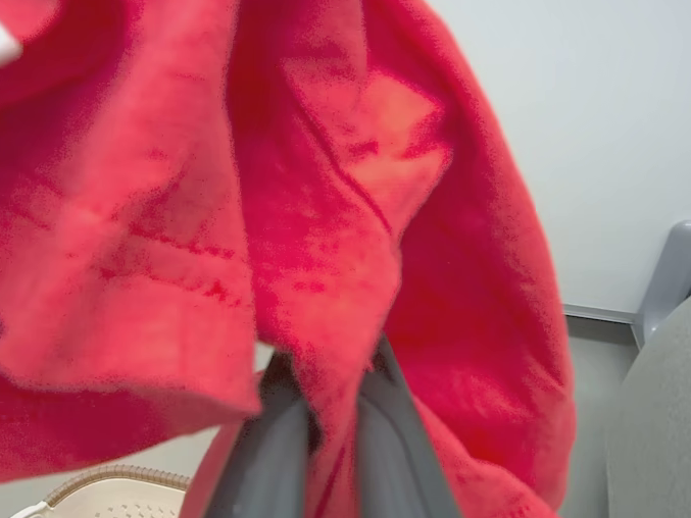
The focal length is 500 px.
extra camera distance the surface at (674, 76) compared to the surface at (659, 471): 195 millimeters.
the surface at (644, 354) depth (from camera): 467 millimeters.
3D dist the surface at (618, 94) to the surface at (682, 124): 83 millimeters.
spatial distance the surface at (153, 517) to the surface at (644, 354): 498 millimeters.
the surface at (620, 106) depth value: 587 millimeters.
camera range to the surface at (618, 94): 581 millimeters.
